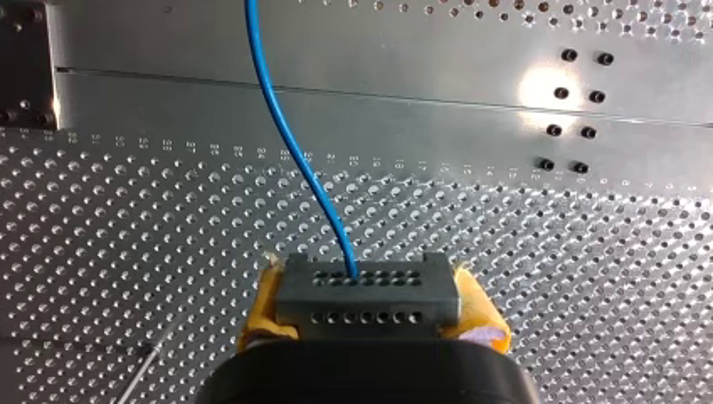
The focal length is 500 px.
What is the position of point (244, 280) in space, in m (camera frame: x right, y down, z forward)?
(-0.107, 0.060, 0.473)

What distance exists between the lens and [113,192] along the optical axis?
44.7cm

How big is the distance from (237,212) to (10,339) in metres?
0.262

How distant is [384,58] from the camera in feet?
1.356

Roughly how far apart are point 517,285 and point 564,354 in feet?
0.296

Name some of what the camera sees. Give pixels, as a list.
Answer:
- grey connector block [370,295]
- blue cable [290,142]

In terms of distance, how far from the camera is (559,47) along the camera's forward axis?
412 millimetres

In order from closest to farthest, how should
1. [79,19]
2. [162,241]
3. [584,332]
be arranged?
[79,19] < [162,241] < [584,332]

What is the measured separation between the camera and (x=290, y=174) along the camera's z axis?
443 millimetres

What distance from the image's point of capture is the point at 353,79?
16.47 inches

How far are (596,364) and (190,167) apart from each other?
1.414 ft

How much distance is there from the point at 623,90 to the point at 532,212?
124 mm

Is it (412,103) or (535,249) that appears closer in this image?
(412,103)

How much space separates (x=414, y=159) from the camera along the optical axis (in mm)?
439

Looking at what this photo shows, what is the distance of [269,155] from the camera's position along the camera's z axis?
1.435ft

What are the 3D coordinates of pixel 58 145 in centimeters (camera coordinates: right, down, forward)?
(-25.6, -6.0, 43.3)

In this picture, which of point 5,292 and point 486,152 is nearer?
point 486,152

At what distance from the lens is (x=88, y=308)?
485 millimetres
